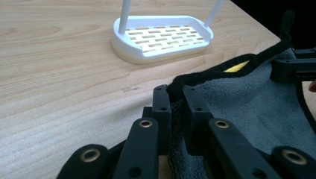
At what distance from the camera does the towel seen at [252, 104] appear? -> 17.3 centimeters
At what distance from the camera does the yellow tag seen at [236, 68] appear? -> 16.6 centimeters
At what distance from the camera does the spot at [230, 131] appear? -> 6.6 centimeters
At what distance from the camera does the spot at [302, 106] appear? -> 18.8 centimeters
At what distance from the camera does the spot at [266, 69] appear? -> 17.0 centimeters
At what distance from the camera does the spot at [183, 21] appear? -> 27.5 centimeters
